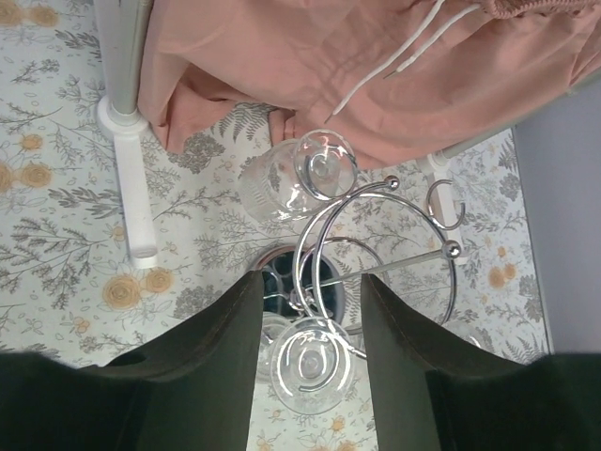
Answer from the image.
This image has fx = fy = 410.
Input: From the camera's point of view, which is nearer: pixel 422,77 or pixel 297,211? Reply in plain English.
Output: Pixel 297,211 is closer to the camera.
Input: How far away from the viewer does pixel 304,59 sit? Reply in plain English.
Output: Around 0.436 metres.
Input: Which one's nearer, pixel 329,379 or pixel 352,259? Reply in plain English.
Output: The closer one is pixel 329,379.
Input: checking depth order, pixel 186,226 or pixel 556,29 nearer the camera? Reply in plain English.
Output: The closer one is pixel 556,29.
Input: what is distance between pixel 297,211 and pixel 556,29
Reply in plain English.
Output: 0.281 metres
